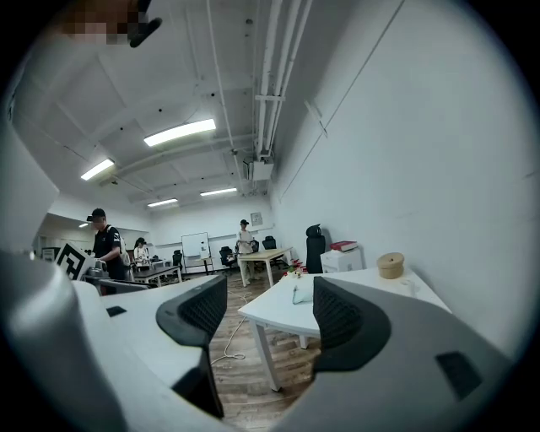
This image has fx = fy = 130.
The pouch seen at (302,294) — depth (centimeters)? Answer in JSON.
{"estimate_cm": 61.1}
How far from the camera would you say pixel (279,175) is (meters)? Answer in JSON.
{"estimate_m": 3.577}
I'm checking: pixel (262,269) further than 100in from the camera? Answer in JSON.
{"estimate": true}
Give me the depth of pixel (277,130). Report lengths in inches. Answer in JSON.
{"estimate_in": 111.7}
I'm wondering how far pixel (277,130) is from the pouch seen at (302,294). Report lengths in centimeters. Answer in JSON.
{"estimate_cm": 336.5}
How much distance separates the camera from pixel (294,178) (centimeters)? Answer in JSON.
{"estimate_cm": 252.0}
